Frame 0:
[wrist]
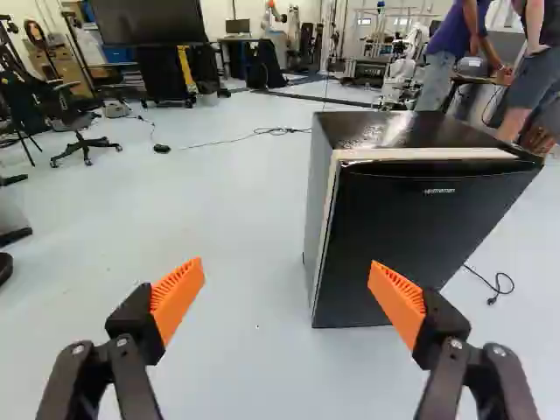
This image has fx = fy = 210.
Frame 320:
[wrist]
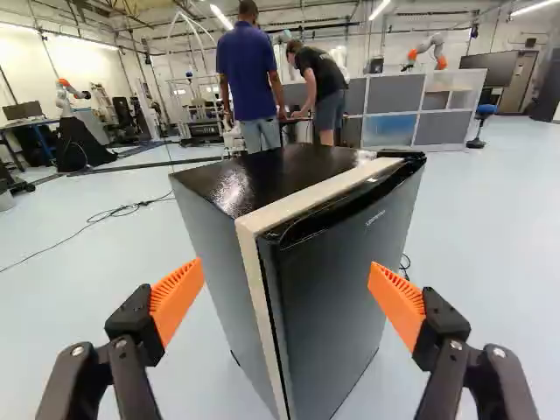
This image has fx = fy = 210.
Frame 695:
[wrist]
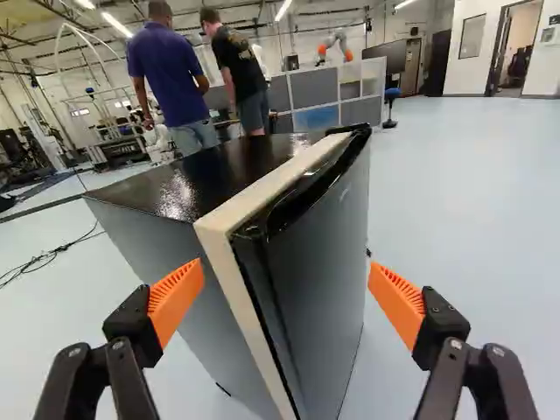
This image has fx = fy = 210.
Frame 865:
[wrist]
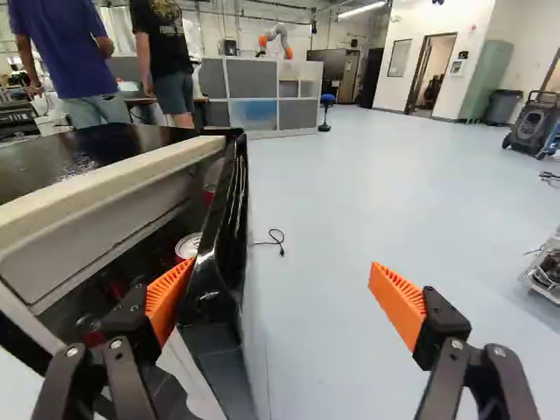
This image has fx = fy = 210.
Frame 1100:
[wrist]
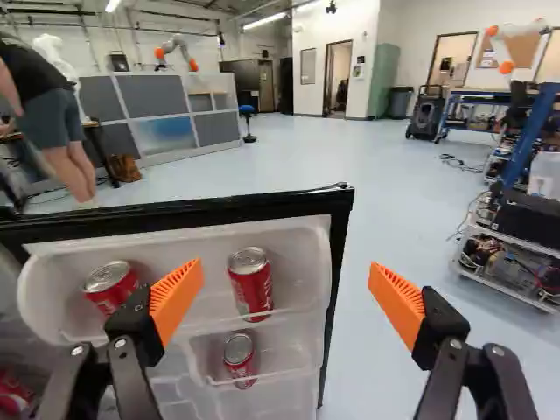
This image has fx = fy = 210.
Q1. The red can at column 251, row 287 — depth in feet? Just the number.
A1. 0.9

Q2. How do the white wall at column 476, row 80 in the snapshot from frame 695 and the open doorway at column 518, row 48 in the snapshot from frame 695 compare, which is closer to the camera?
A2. open doorway

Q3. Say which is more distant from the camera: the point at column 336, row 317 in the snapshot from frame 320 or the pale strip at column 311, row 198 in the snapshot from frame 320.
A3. point at column 336, row 317 in the snapshot from frame 320

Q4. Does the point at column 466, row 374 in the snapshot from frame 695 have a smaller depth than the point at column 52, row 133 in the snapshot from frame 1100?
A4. Yes.

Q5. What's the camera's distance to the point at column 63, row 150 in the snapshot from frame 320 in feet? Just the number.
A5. 12.5

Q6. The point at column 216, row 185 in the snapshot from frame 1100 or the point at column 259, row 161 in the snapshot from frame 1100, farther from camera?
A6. point at column 259, row 161 in the snapshot from frame 1100

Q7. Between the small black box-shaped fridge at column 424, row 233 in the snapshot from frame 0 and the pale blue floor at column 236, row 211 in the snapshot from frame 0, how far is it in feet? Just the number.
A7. 4.0

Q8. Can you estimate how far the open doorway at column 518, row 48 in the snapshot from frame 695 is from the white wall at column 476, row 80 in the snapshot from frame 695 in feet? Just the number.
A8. 3.3

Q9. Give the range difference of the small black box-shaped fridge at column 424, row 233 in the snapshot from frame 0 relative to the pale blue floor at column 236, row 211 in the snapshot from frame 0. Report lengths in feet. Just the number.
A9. -3.2

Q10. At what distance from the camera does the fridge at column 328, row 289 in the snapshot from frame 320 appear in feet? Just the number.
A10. 1.2

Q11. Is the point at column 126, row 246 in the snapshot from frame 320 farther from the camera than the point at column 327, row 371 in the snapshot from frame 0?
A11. Yes.

